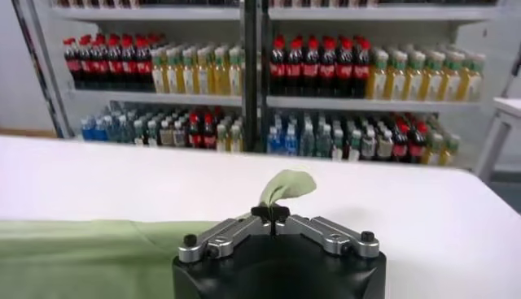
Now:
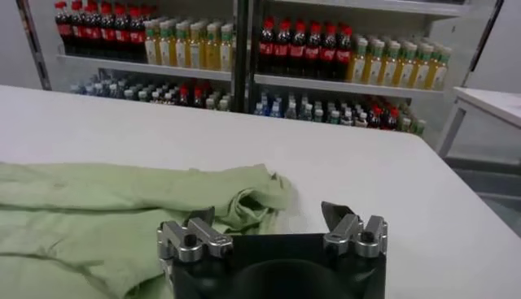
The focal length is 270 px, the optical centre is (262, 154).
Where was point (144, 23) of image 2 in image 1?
[151, 52]
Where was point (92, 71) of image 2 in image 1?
[102, 103]
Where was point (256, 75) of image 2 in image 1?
[268, 98]
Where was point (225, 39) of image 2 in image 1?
[234, 63]
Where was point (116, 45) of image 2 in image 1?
[124, 76]
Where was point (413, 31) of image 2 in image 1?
[436, 38]
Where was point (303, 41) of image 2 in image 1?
[317, 59]
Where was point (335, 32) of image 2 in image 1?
[351, 47]
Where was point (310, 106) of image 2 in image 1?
[328, 127]
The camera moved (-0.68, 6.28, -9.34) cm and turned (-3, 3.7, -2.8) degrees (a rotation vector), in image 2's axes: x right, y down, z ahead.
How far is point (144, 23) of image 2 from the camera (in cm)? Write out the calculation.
Match in image 1: (151, 52)
Lens distortion: small
With the camera's turn undone = (151, 52) rotated by (3, -3.7, 2.8) degrees = (133, 26)
Disparity in x = 133 - 144 = -11 px
Pixels from centre = 133 - 262 = -129 px
Depth = (focal length * move right - pixels from centre * move ahead) / disparity = (270 * (-0.68) - (-129) * (-9.34)) / (-11) = (-183.6 - 1204.86) / (-11) = -1388.46 / (-11) = 126.2 cm
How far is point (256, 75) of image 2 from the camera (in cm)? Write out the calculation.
Match in image 1: (268, 98)
Lens distortion: small
With the camera's turn undone = (268, 98) rotated by (3, -3.7, 2.8) degrees = (254, 83)
Disparity in y = 83 - 75 = 8 px, too small to triangulate
Depth: about 124.7 cm
